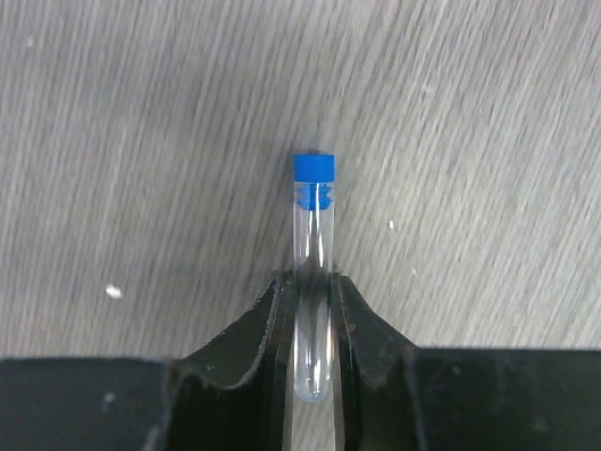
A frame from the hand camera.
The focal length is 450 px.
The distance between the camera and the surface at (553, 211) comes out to 15 centimeters.
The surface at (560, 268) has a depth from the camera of 15 centimeters.
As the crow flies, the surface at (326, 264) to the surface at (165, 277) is 5 centimeters.
